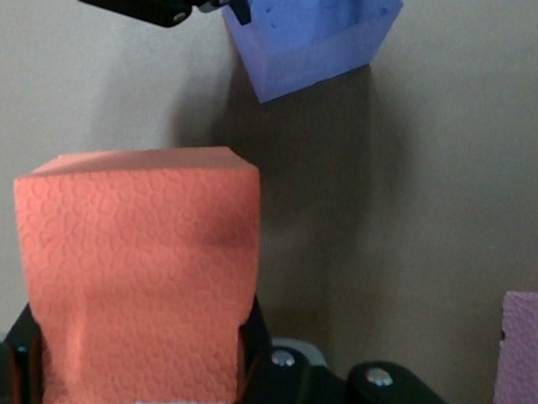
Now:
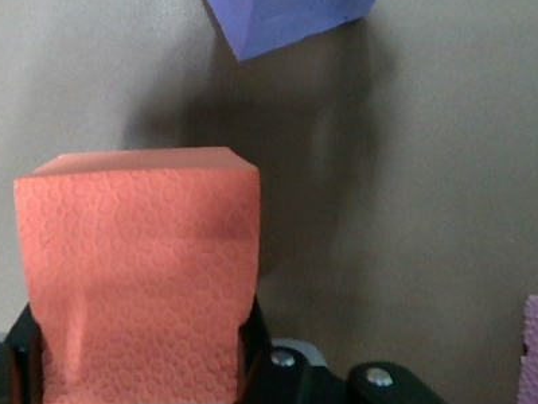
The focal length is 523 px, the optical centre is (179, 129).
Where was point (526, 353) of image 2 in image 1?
[504, 338]
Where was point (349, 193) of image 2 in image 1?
[357, 206]
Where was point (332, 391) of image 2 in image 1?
on the gripper
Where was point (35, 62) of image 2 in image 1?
[94, 93]
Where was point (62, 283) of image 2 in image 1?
moved
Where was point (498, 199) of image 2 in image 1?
[481, 213]
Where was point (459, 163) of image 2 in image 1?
[449, 182]
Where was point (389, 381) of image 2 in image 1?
on the gripper
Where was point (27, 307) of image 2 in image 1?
on the gripper
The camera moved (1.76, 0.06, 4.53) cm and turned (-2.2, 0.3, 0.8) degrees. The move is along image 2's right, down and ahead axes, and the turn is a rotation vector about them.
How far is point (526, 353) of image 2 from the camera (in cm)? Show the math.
Same point in image 1: (504, 338)
Lens distortion: small
With the camera's turn undone = (504, 338) rotated by (2.2, -0.3, -0.8) degrees = (498, 310)
Shift in y = 310 - 353 = -43 px
Pixels from centre = 310 - 129 = 181 px
Depth = (focal length · move down - pixels from centre · move ahead) / shift = (523 · 0.06 - 181 · 4.53) / (-43) = (31.38 - 819.93) / (-43) = -788.55 / (-43) = 18.3 cm
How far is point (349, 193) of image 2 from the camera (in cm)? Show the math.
Same point in image 1: (357, 206)
Lens distortion: small
With the camera's turn undone = (357, 206) rotated by (2.2, -0.3, -0.8) degrees = (354, 183)
Shift in y = 183 - 193 = -10 px
Pixels from centre = 183 - 129 = 54 px
Depth = (focal length · move down - pixels from centre · move ahead) / shift = (523 · 0.06 - 54 · 4.53) / (-10) = (31.38 - 244.62) / (-10) = -213.24 / (-10) = 21.3 cm
